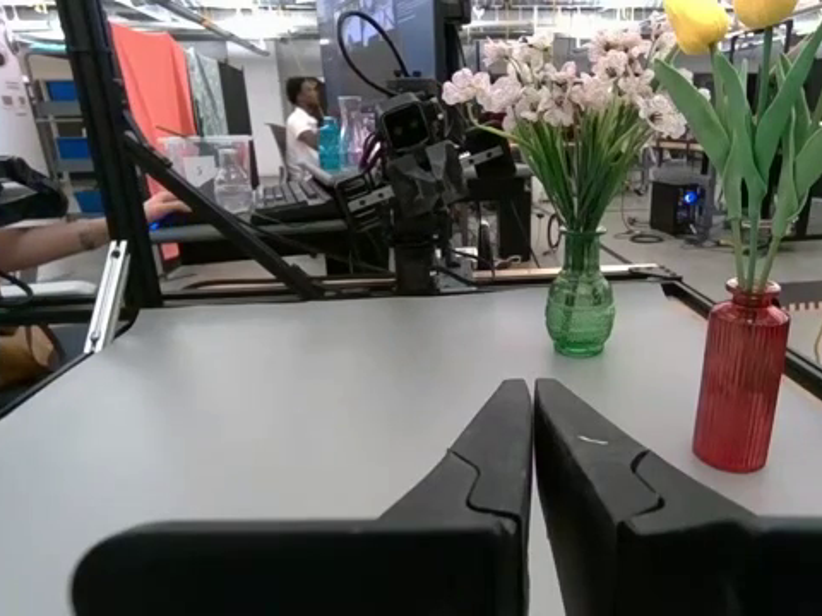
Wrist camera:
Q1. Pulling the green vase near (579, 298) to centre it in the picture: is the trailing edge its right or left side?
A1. right

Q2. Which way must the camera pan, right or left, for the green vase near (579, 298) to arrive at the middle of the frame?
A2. right

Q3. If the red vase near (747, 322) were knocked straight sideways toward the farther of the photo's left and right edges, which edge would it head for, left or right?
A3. left

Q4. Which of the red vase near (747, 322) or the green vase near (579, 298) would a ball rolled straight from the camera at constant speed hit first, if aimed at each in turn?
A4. the red vase

